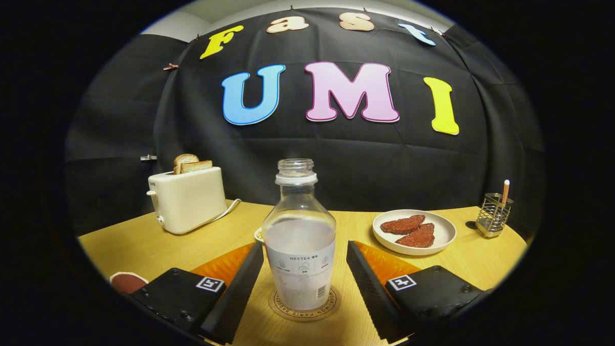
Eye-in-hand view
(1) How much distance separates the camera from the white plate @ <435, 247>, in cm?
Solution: 17.3cm.
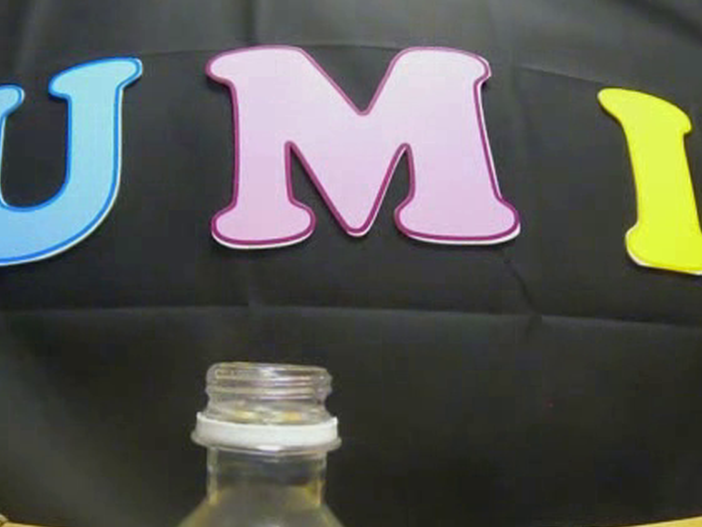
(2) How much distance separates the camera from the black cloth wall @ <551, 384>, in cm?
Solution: 57.7cm.
